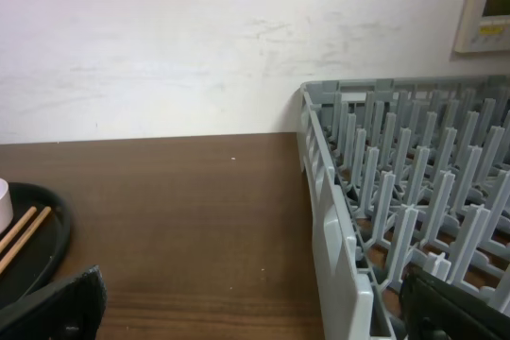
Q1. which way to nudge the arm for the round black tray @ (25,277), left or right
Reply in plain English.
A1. Left, no doubt.

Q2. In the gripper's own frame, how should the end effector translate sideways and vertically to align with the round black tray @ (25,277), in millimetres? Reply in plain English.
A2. Go 236 mm to the left and 166 mm down.

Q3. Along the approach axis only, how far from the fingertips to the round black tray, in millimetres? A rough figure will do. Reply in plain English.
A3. 170 mm in the pointing direction.

